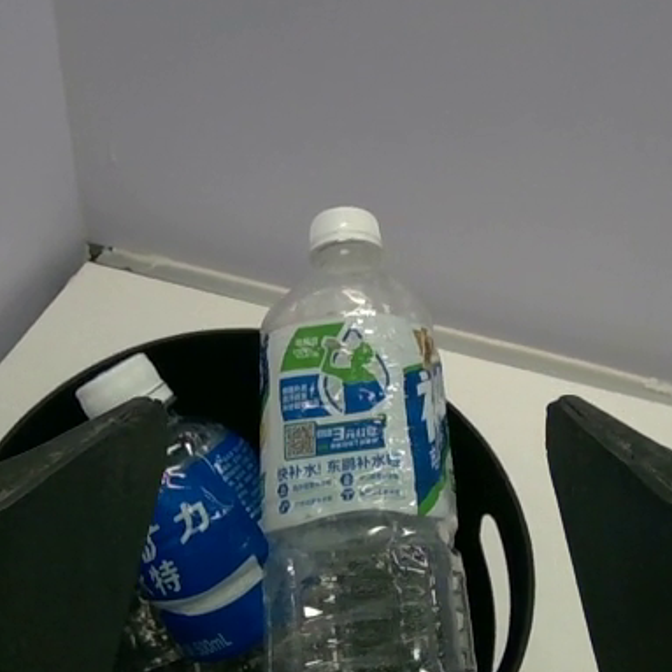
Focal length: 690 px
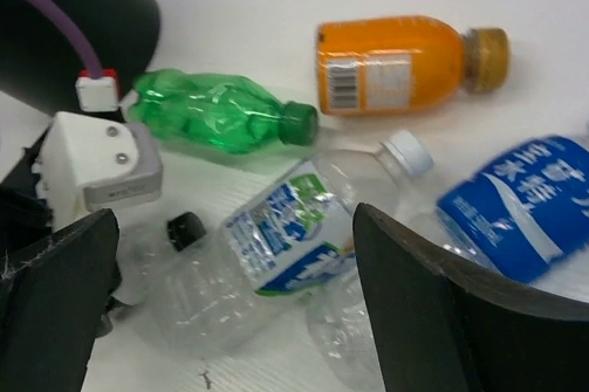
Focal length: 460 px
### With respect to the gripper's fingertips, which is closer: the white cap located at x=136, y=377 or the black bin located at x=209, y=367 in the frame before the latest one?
The white cap.

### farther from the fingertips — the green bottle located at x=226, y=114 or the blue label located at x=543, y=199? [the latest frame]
The green bottle.

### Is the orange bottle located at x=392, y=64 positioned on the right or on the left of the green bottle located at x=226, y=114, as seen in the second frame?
Right.

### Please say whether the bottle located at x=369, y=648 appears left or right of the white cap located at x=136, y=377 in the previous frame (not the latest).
Right.

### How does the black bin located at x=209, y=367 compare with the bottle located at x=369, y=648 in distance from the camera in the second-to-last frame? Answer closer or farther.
Farther.

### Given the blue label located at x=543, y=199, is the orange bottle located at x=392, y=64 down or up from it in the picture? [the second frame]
Up.

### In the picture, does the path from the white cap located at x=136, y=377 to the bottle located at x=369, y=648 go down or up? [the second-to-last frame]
Down.

